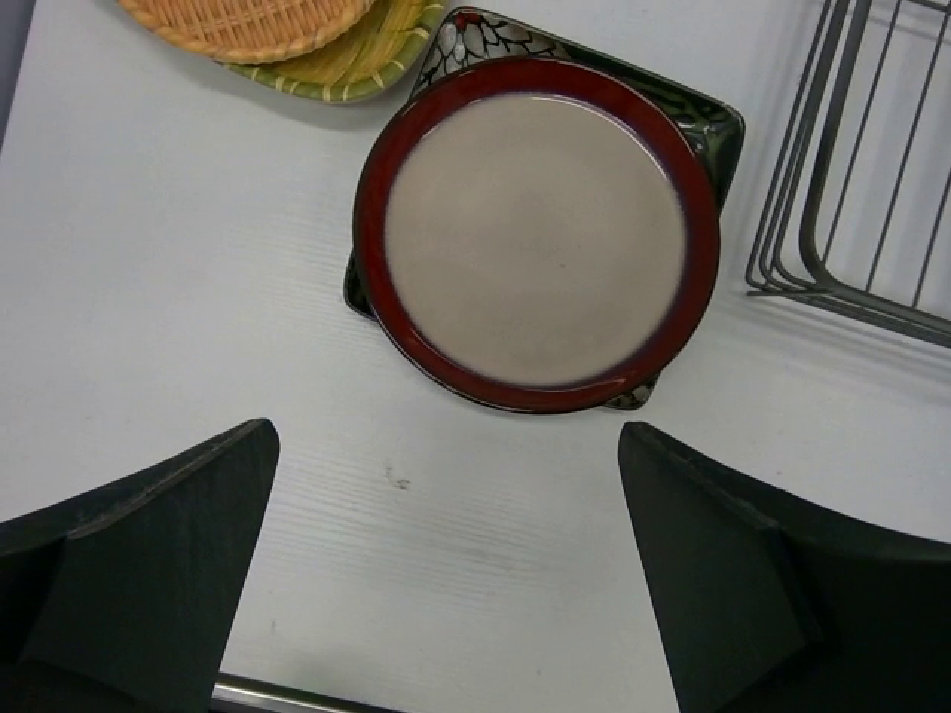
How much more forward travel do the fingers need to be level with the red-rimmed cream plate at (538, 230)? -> about 7.4 inches
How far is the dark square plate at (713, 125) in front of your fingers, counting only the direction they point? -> about 9.4 inches
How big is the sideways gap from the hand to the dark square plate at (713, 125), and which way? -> 5.8 inches right
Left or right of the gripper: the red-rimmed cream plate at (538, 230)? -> right
